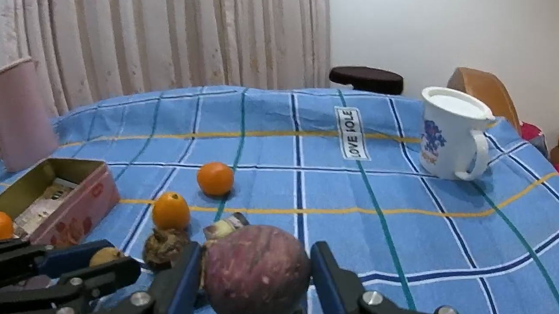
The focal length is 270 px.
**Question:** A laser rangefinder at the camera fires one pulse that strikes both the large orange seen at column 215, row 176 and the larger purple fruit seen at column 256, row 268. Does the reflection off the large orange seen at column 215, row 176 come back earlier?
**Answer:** No.

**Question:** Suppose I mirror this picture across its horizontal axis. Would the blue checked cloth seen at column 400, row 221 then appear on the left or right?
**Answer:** Right.

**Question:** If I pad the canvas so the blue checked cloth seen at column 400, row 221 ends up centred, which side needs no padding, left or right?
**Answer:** Left.

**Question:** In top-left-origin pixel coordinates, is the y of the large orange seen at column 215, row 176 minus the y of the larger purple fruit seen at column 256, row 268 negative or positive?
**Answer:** Negative.

